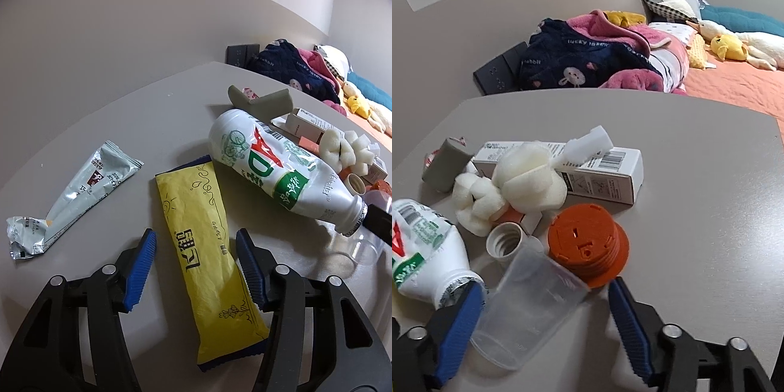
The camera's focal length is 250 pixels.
Q: Depth reading at the orange lid at (588, 249), in mm? Roughly is fine.
A: 114
Q: Calculate the distance from the orange lid at (588, 249) to the white carton at (603, 177). Answer in mm. Roughly is fine.
A: 55
Q: What is the distance between the spot at (425, 115) and the spot at (519, 278), measured point to point, in mm? Roughly is fine.
A: 388
Q: I'm trying to figure out if the white carton at (603, 177) or the spot at (519, 278) is closer to the camera. Which?
A: spot at (519, 278)
Q: Checking: how far is the spot at (748, 190) from my camera right now, in mm? Roughly is fine.
A: 152
Q: Distance, the spot at (521, 180) to the spot at (420, 44), in mm? Roughly is fine.
A: 384
Q: Tell me which of the spot at (521, 180) and the spot at (420, 44) is more distant from the lens.
A: spot at (420, 44)
Q: The spot at (740, 296) and the spot at (425, 115): how much farther off is the second one, in mm? Roughly is fine.
A: 235
